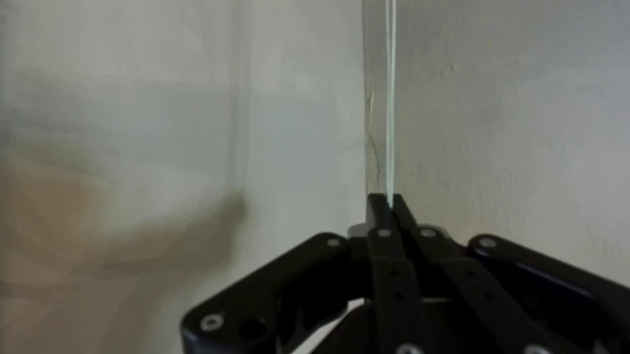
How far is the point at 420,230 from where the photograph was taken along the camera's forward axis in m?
0.129

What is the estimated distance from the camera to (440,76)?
358 millimetres

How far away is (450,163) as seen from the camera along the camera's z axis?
354 millimetres

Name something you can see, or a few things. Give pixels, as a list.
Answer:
- doubled white cord (391, 98)

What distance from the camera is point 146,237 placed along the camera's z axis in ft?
0.814

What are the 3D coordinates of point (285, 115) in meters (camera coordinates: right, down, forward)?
(-0.029, -0.057, 0.327)

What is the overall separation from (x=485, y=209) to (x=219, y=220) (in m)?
0.241

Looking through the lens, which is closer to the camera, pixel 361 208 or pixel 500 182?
pixel 500 182

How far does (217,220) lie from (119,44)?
0.454 feet

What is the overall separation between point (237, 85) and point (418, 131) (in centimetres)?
18.7

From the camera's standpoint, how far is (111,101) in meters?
0.228

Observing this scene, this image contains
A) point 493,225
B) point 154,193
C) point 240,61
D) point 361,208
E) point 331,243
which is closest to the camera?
point 331,243

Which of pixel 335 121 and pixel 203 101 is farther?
pixel 335 121

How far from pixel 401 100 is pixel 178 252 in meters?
0.260

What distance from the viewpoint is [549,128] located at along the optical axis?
1.029 feet

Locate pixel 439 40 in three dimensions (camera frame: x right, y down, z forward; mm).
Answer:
(121, -137, 359)

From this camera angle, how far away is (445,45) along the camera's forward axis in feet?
1.167

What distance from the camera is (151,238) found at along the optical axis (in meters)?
0.250
